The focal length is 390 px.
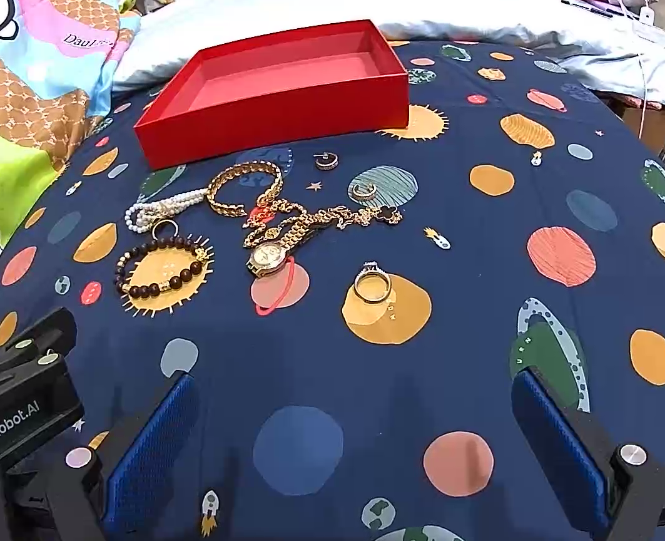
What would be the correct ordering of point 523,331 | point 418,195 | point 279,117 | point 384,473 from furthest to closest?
1. point 279,117
2. point 418,195
3. point 523,331
4. point 384,473

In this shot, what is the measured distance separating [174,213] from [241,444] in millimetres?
188

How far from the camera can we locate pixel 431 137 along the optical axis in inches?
11.95

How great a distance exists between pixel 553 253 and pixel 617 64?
0.553m

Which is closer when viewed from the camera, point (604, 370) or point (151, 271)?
point (604, 370)

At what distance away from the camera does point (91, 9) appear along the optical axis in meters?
0.569

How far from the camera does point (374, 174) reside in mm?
280

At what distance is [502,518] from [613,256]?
0.571 ft

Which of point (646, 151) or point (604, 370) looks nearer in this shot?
point (604, 370)

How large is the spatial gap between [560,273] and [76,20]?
895 millimetres

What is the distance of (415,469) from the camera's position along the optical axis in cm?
14.7

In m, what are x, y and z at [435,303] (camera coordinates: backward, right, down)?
(-0.200, 0.054, 0.017)

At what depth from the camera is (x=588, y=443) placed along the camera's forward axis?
0.223ft

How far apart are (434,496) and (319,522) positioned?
0.161ft

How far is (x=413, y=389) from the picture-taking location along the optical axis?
0.562 feet

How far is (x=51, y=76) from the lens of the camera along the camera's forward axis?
0.446m

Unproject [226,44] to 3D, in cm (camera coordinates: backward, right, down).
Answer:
(-44.9, -14.8, -30.4)

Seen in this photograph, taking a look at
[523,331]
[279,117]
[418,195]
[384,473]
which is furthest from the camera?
[279,117]

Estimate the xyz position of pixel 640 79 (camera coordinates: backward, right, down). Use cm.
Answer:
(-45.4, 53.1, -33.7)

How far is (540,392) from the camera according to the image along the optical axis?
9.2cm

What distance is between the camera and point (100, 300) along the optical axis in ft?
0.772

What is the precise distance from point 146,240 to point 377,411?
0.208 metres

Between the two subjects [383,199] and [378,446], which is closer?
[378,446]
